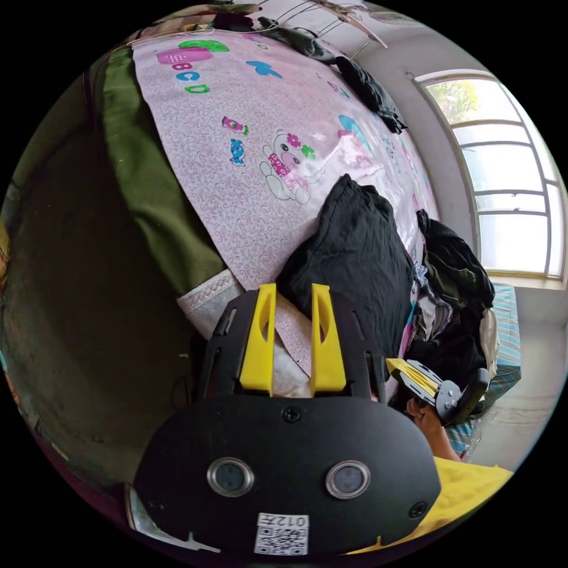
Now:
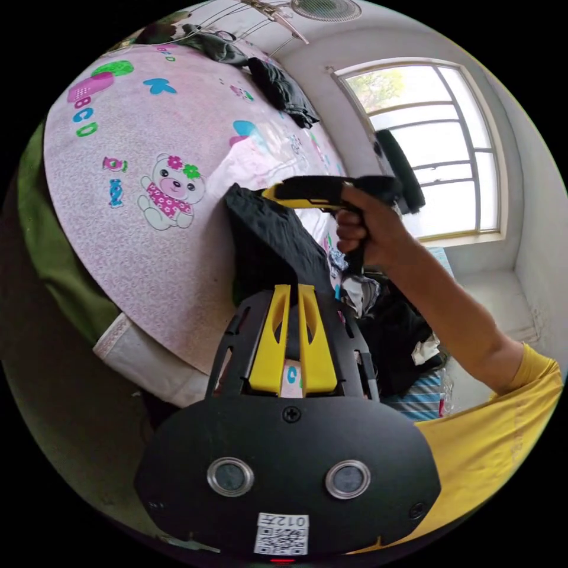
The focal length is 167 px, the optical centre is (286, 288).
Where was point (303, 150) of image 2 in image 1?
[396, 155]
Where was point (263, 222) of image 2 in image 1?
[369, 218]
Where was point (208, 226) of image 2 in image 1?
[323, 209]
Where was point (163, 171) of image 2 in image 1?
[283, 146]
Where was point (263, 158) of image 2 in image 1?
[366, 155]
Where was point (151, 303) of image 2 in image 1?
[261, 267]
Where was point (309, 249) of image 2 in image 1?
[400, 256]
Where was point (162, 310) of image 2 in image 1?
[271, 278]
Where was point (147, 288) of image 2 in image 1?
[260, 251]
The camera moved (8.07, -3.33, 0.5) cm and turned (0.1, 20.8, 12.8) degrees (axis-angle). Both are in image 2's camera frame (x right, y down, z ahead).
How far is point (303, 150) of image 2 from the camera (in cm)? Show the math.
Match in image 1: (396, 155)
Lens distortion: too large to triangulate
Depth by eye ≈ 79.1 cm
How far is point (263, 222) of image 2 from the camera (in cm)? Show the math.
Match in image 1: (369, 218)
Lens distortion: too large to triangulate
Depth by eye ≈ 41.0 cm
